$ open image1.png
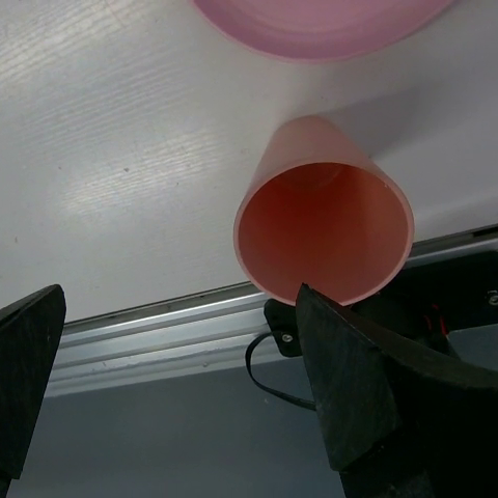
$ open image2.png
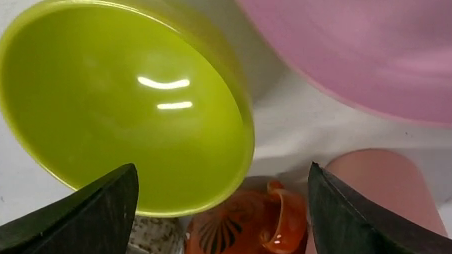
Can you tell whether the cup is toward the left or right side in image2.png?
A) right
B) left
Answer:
B
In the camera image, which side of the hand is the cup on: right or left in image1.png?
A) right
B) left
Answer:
A
